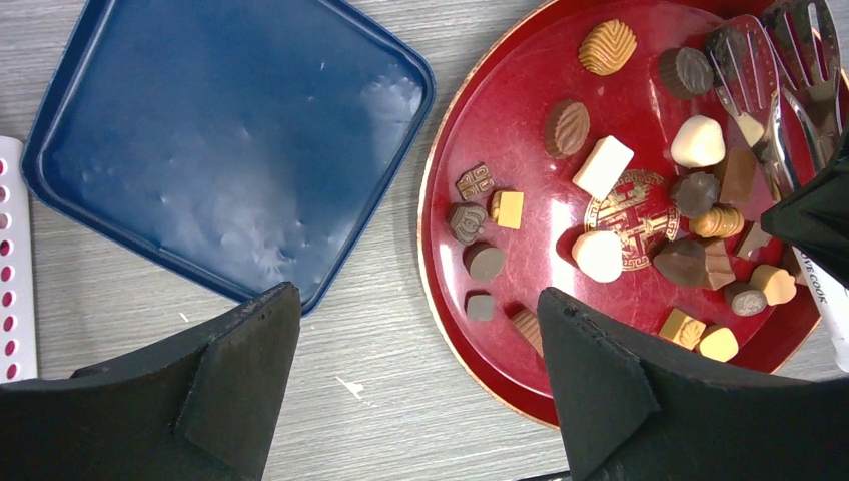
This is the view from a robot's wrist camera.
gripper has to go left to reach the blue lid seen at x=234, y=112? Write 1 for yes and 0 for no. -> 1
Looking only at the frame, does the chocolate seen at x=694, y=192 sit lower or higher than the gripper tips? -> higher
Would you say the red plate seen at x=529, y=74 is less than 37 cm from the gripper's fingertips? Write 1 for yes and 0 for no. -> 1
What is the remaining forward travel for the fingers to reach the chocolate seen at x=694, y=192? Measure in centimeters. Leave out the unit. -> 12.1
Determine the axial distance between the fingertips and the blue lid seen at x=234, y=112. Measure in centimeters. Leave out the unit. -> 14.3
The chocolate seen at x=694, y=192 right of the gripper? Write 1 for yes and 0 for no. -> 1
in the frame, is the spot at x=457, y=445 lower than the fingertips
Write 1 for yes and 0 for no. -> 1
